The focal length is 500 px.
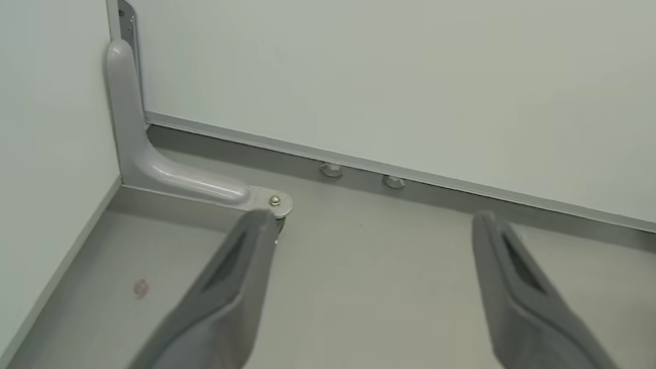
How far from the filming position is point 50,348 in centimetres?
52.5

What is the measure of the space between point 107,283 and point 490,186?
53.6 centimetres

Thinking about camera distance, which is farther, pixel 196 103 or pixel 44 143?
pixel 196 103

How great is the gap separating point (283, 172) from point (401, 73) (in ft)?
0.859

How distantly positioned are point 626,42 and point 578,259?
1.159ft

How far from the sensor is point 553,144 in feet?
2.196

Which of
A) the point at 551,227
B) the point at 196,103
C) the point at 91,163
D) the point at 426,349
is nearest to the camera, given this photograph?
the point at 91,163

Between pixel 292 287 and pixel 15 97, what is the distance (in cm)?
37.3

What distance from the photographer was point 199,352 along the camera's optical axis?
7.5cm

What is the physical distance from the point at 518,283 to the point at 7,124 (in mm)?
397

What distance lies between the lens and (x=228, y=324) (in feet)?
0.271

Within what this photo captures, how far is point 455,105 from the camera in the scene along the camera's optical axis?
0.647 meters

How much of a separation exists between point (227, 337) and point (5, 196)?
380 mm

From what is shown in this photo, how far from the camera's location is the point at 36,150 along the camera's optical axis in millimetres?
417

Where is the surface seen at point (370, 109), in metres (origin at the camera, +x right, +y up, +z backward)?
(0.059, 0.101, -0.665)

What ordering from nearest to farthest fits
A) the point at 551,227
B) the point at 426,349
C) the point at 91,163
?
the point at 91,163
the point at 426,349
the point at 551,227

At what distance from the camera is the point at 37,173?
42.4cm

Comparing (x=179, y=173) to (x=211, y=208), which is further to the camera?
(x=211, y=208)

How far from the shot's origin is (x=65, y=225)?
491 millimetres

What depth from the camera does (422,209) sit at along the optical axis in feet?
2.564

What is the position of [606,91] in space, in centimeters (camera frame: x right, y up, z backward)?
(35.9, 12.0, -61.0)

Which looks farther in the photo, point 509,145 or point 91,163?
point 509,145

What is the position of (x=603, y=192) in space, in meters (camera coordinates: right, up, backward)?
(0.417, -0.012, -0.715)
